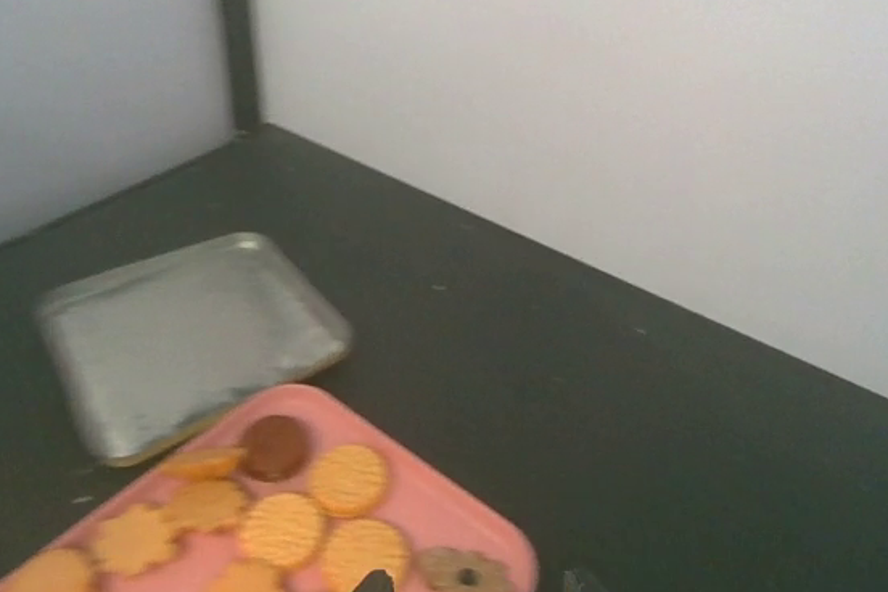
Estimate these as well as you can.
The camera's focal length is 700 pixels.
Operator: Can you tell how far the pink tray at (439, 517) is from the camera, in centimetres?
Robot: I'd estimate 41.6 cm.
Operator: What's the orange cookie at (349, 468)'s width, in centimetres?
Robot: Looks like 4.6 cm.
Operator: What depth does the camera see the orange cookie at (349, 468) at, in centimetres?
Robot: Looks like 42.8 cm.
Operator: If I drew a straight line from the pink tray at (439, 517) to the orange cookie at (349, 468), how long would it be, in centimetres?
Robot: Around 6.2 cm, point to point.
